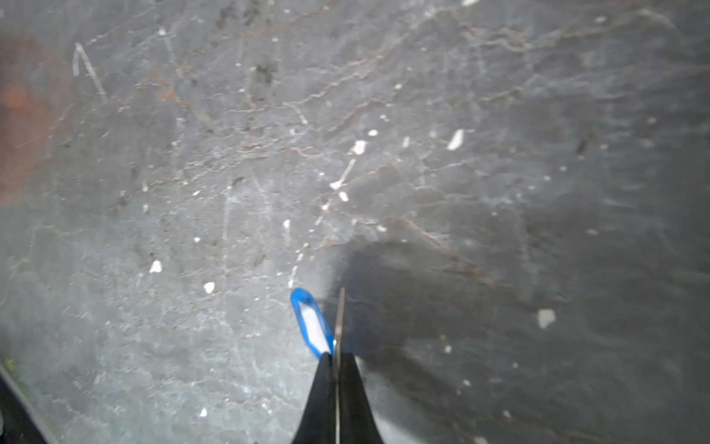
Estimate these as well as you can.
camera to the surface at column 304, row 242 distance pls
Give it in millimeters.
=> I'd say 118 millimeters.
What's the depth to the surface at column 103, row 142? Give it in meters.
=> 0.192 meters or so.
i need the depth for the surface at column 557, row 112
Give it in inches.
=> Somewhere near 3.1 inches.
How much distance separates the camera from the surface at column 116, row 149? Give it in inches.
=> 7.3 inches from the camera.
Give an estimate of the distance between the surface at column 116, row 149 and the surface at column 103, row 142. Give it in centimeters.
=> Straight line: 1.9 centimeters.
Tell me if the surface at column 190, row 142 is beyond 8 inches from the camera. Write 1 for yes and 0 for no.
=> 0
